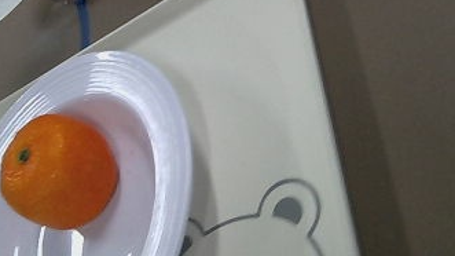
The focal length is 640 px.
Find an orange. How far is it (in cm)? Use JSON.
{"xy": [59, 172], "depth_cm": 37.9}
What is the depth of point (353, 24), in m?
0.342
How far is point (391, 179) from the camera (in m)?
0.294
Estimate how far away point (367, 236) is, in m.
0.291
